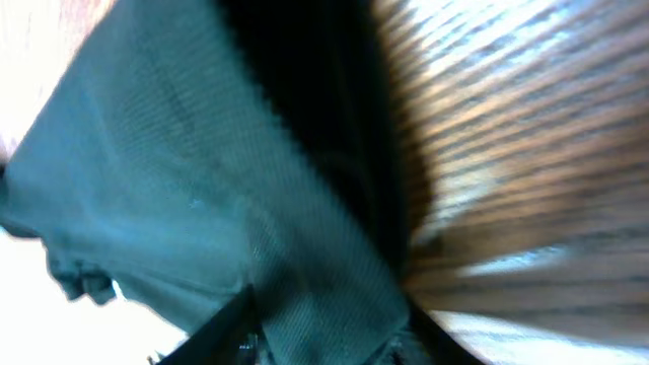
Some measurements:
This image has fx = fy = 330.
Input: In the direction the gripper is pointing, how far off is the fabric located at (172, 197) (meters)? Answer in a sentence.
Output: The approach-axis offset between the TCP and the fabric located at (172, 197) is 0.037 m.
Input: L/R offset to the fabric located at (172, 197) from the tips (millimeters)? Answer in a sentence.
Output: The lateral move that lines the hand up with the fabric located at (172, 197) is 56 mm left.
